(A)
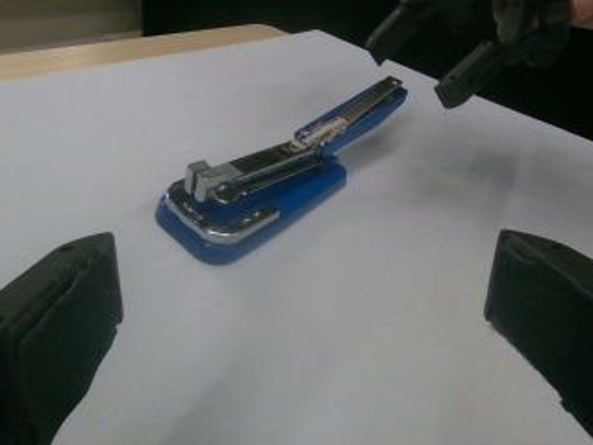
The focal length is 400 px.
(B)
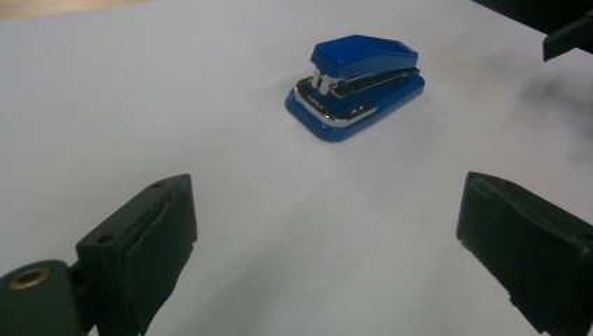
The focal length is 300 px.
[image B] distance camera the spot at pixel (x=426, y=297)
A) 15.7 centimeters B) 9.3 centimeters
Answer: A) 15.7 centimeters
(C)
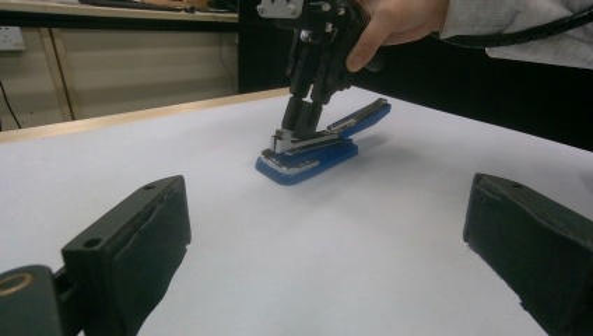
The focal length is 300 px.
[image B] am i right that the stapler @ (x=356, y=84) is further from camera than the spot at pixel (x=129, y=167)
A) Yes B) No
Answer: A) Yes
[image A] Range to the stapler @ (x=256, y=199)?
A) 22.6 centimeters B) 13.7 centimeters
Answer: A) 22.6 centimeters
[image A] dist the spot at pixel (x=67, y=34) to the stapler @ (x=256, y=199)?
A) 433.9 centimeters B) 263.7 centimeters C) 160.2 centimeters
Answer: C) 160.2 centimeters
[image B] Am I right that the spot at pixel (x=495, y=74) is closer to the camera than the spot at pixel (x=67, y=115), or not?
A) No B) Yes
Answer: A) No
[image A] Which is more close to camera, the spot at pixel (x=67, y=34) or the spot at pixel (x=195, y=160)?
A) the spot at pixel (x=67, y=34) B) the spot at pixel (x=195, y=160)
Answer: B) the spot at pixel (x=195, y=160)
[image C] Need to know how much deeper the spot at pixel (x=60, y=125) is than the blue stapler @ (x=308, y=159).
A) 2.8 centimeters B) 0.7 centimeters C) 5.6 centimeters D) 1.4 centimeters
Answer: C) 5.6 centimeters
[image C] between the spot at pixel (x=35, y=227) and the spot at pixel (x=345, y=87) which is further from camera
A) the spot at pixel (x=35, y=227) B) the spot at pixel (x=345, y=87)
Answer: B) the spot at pixel (x=345, y=87)
